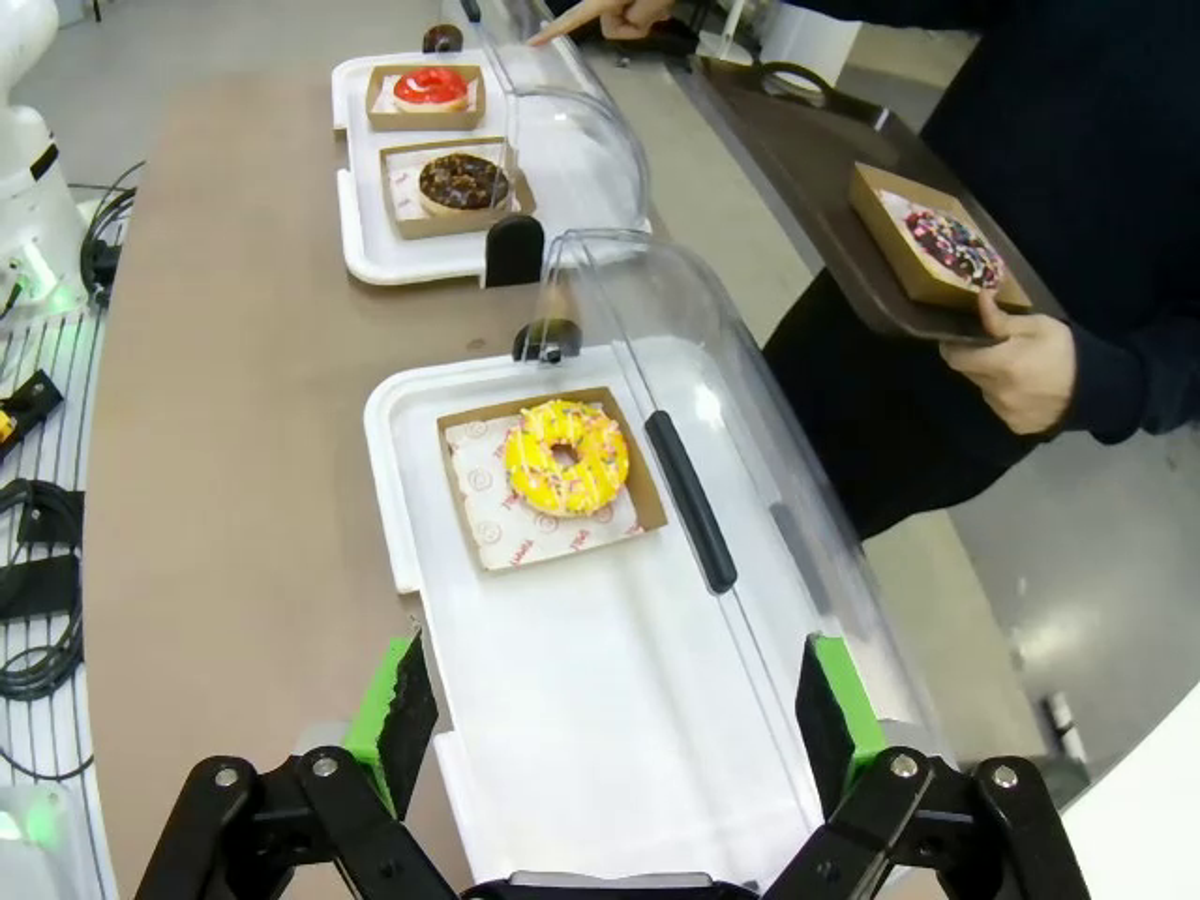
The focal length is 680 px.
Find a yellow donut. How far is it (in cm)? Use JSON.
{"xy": [555, 488], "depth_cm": 49.1}
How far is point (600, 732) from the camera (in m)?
0.432
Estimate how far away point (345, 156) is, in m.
0.689
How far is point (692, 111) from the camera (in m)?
2.570
